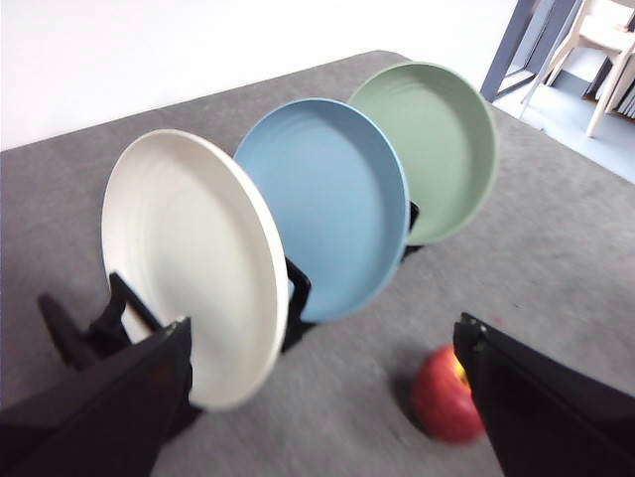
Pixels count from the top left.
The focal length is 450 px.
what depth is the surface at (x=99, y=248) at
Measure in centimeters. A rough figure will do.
About 47cm

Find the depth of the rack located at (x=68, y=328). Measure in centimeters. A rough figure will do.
About 33cm

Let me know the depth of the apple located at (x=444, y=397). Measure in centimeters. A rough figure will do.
About 35cm

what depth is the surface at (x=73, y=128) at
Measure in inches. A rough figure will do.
About 23in

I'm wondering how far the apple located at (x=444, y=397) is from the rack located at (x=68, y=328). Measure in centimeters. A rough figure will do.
About 29cm

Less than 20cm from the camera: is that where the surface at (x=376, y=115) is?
No

